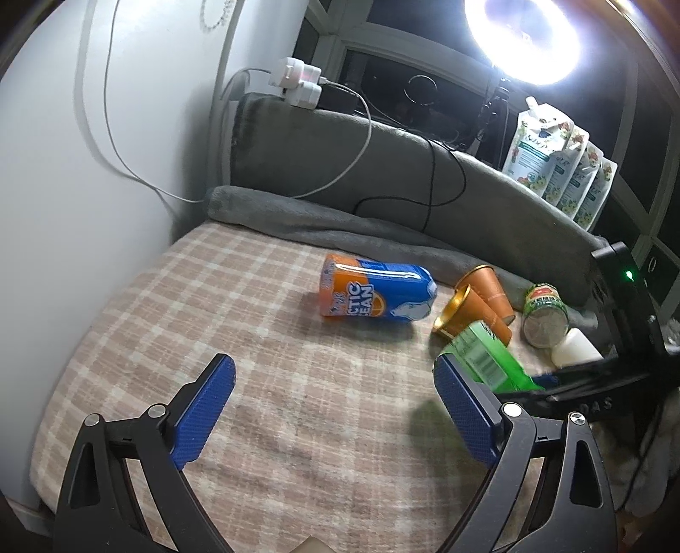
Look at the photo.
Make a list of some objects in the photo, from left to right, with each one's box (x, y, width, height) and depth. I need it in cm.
1. white power adapter: [269, 57, 54, 53]; 29.3 cm
2. blue and orange can: [319, 254, 118, 67]; 24.7 cm
3. orange paper cup: [432, 285, 80, 61]; 25.6 cm
4. orange paper cup: [455, 265, 61, 60]; 32.2 cm

